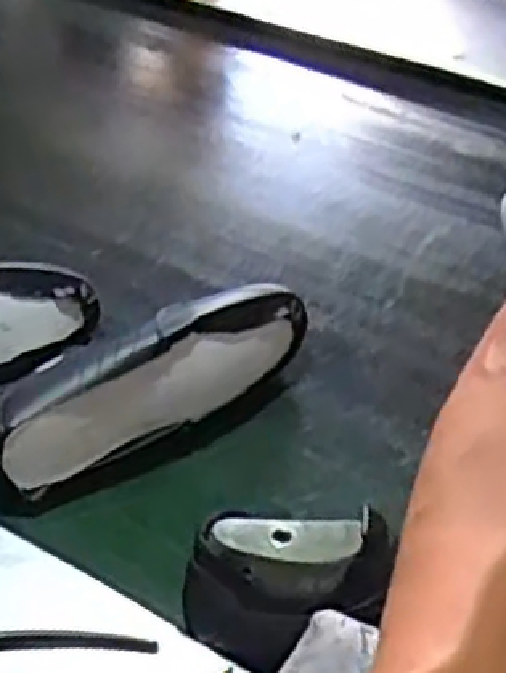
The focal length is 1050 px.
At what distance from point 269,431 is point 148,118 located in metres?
0.538

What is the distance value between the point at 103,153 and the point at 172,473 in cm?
51.2

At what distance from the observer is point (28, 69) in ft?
4.894

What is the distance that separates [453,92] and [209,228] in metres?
0.354

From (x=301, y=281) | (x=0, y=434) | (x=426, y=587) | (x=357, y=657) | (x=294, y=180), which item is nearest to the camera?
(x=426, y=587)

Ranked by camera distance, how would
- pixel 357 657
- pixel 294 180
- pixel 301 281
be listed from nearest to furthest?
pixel 357 657
pixel 301 281
pixel 294 180

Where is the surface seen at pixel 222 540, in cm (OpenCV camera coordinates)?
(-2.0, 12.9, 66.6)

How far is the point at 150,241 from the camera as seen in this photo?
104.1 centimetres

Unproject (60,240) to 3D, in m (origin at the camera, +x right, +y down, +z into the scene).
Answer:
(-0.198, -0.099, 1.062)

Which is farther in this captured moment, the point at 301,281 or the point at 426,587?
the point at 301,281

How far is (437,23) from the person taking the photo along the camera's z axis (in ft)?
4.985

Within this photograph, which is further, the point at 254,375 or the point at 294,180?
the point at 294,180

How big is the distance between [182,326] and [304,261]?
255 mm

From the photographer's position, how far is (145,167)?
1.169 metres

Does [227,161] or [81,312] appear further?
[227,161]

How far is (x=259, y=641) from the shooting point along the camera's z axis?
659mm

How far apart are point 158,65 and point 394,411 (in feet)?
2.091

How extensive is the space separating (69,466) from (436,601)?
19.24 inches

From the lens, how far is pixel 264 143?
3.794 ft

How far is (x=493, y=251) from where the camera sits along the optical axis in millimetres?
1028

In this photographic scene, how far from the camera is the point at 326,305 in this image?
97.2 centimetres

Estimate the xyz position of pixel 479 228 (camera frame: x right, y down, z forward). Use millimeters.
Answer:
(224, -107, 1052)

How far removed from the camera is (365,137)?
3.812ft
